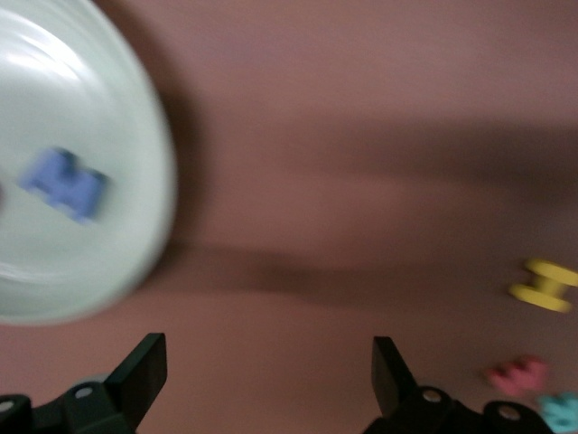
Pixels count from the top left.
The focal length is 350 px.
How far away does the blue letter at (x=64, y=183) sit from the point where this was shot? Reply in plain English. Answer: The depth is 19.3 cm.
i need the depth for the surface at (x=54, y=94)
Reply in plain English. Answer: The surface at (x=54, y=94) sits about 18.5 cm away.
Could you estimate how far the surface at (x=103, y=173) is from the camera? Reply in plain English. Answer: Close to 19.9 cm.
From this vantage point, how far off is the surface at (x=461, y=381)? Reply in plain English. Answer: 26.4 cm from the camera.
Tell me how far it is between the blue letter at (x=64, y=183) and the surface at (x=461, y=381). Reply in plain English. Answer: Somewhere around 30.1 cm.
